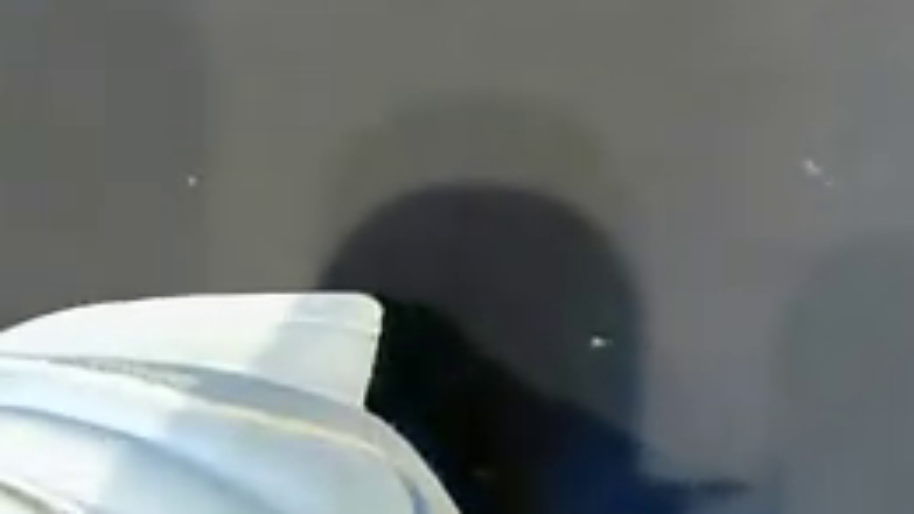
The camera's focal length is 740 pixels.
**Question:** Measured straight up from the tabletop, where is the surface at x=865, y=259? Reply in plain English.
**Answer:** Its height is 0.0 cm.

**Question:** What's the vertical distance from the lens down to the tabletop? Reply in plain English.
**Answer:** It's 15.0 cm up.

